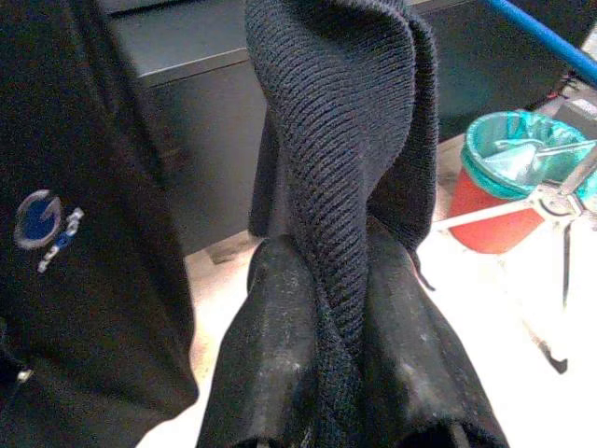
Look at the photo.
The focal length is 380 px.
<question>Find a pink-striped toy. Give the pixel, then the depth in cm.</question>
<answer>no pink-striped toy in this image</answer>
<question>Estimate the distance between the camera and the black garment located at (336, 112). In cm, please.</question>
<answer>6.9</answer>
